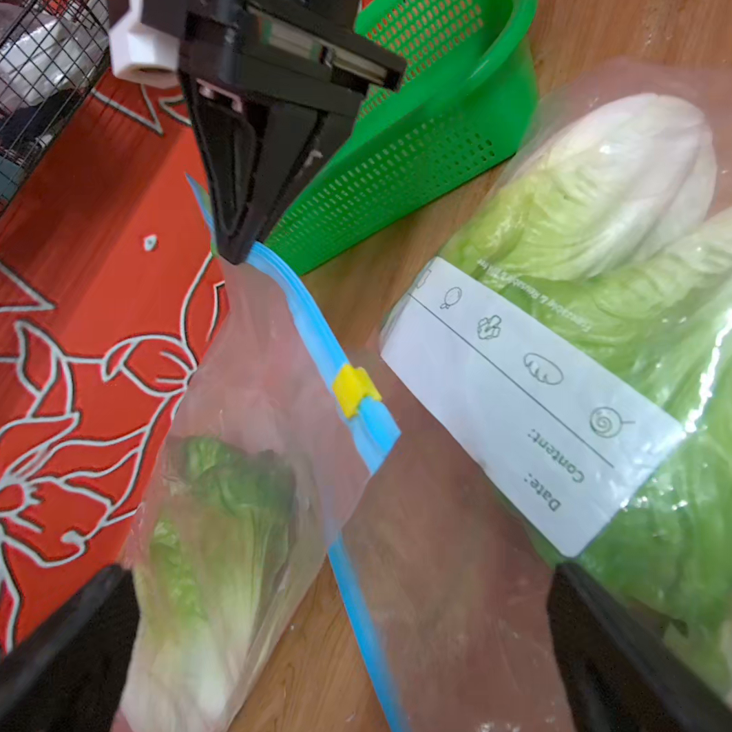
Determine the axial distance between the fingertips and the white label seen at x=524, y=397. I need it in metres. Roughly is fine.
0.07 metres
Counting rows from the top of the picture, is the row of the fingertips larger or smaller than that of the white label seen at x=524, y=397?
larger
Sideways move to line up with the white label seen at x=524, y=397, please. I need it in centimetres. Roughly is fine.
right: 6 centimetres
